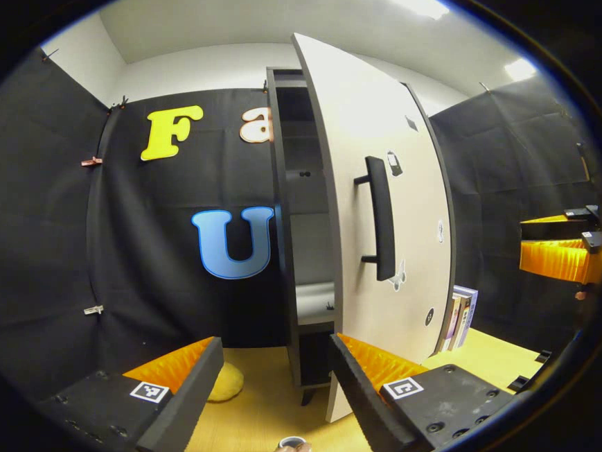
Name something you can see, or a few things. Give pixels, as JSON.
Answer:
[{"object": "black bar handle", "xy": [381, 218]}, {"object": "table", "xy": [258, 426]}, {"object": "tall cabinet", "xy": [291, 189]}]

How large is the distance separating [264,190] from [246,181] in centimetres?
8.4

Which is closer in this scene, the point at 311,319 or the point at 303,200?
the point at 311,319

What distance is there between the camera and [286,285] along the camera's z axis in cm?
39.7

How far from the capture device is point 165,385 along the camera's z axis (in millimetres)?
62

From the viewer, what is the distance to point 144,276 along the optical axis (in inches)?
28.41

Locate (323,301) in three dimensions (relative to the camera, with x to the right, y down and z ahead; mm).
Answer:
(59, 204, 501)

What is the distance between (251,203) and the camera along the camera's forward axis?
2.836 feet

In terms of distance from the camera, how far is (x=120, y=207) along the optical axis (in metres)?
0.70

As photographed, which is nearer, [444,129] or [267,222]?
[267,222]

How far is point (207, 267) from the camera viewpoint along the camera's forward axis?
798 mm

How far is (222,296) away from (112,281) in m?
0.51

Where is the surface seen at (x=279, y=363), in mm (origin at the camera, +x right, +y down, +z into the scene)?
(-57, 548, 641)

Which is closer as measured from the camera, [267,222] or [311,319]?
[311,319]

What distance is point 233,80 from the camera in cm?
91.5

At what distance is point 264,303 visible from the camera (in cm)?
82.9

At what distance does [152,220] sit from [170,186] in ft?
0.57

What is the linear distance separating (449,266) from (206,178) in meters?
0.89
